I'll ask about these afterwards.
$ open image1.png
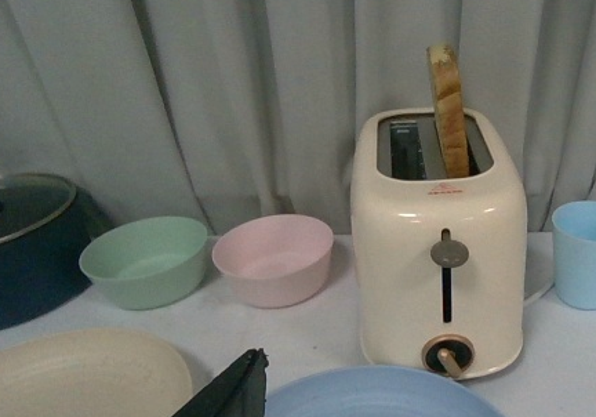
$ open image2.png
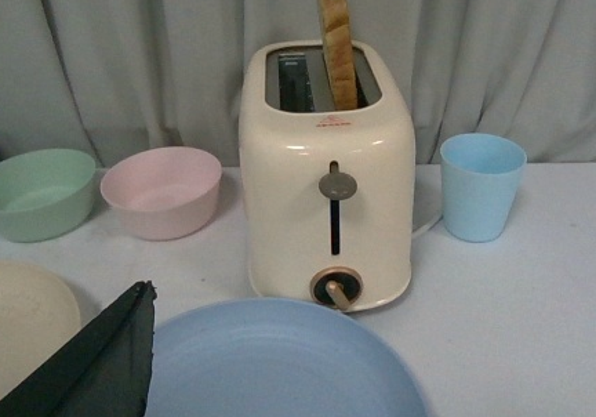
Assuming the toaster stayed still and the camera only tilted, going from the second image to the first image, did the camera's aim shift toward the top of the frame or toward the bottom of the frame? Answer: toward the top of the frame
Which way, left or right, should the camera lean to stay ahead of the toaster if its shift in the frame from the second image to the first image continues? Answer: right
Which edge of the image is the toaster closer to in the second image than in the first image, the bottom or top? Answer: top
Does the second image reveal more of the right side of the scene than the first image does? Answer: yes
